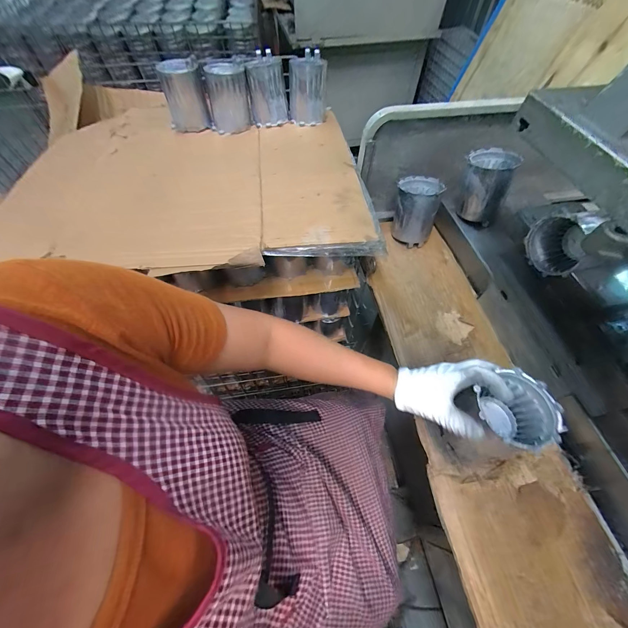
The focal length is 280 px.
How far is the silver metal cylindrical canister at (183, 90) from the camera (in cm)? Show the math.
Edges: (175, 58), (191, 132)
True size: about 17.5 cm
Size in pixels = sqrt((191 - 175)^2 + (132 - 58)^2) = 76 px
Distance from the camera = focal length * true size / size in pixels = 280 * 17.5 / 76 = 64.5 cm
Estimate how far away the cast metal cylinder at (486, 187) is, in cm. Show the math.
Edges: (501, 148), (466, 222)
True size: about 17.5 cm
Size in pixels = sqrt((501 - 466)^2 + (222 - 148)^2) = 82 px
Distance from the camera = focal length * true size / size in pixels = 280 * 17.5 / 82 = 59.8 cm
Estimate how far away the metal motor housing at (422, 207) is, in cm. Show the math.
Edges: (418, 175), (418, 247)
True size: about 16.2 cm
Size in pixels = 247 - 175 = 72 px
Distance from the camera = focal length * true size / size in pixels = 280 * 16.2 / 72 = 63.0 cm
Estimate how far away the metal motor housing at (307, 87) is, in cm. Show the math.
Edges: (307, 48), (307, 126)
True size: about 18.9 cm
Size in pixels = 126 - 48 = 78 px
Distance from the camera = focal length * true size / size in pixels = 280 * 18.9 / 78 = 67.8 cm
